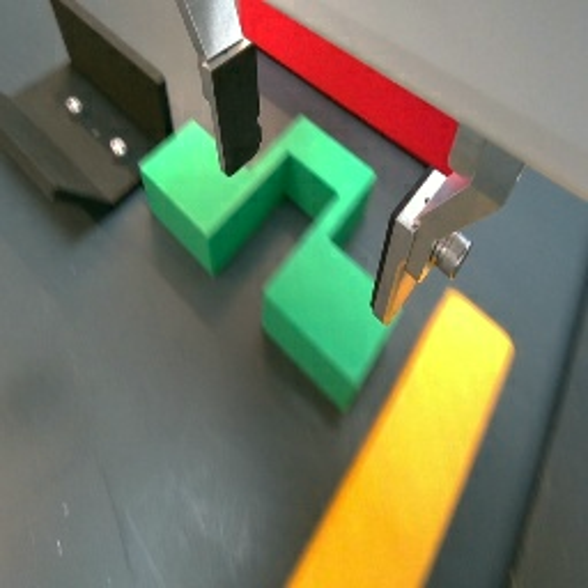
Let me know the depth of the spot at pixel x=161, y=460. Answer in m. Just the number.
0.180

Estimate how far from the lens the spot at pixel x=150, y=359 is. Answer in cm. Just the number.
20.1

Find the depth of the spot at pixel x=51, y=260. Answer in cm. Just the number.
22.2

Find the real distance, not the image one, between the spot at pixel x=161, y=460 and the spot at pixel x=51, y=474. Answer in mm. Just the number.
53

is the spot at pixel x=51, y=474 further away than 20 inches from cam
Nope.

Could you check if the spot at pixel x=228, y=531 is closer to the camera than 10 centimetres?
Nope.

